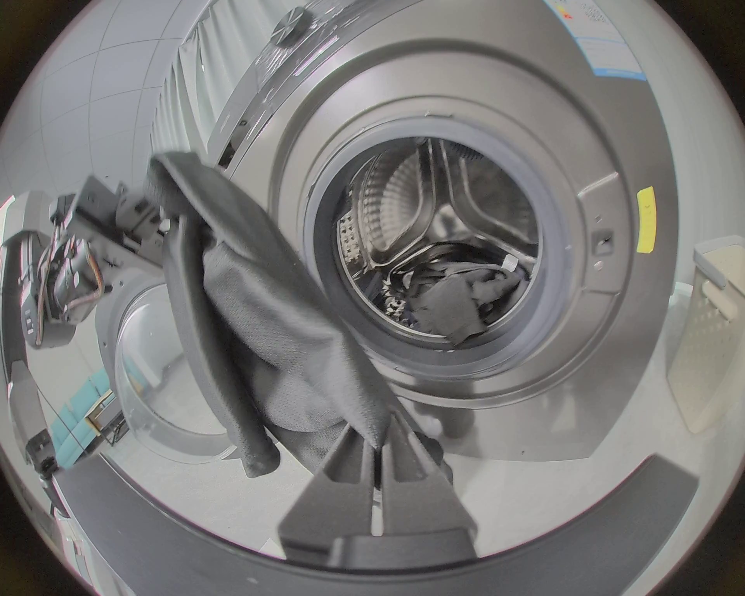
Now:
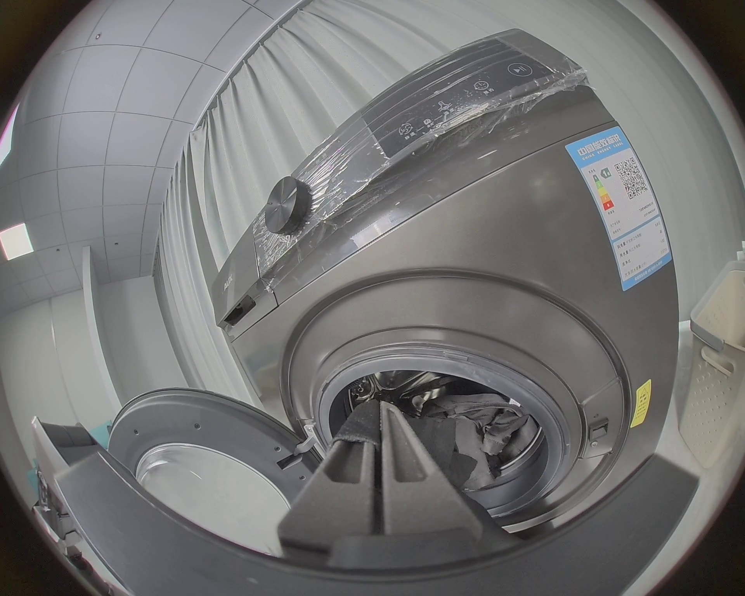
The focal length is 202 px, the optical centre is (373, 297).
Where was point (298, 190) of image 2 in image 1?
[303, 14]
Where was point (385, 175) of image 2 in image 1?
out of view
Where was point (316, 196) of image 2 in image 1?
[319, 15]
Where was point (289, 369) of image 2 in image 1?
[277, 189]
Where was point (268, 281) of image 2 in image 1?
[266, 94]
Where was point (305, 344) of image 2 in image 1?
[295, 152]
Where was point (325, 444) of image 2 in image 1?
[308, 277]
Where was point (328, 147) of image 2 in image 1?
out of view
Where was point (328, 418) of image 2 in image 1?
[312, 235]
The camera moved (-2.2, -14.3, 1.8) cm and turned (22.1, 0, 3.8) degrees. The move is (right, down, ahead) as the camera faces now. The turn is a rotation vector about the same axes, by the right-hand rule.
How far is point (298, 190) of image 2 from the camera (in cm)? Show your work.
Match in image 1: (303, 14)
Lens distortion: too large to triangulate
Depth by eye: about 16.7 cm
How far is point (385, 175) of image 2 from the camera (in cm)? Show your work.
Match in image 1: out of view, so can't triangulate
Depth by eye: about 13.6 cm
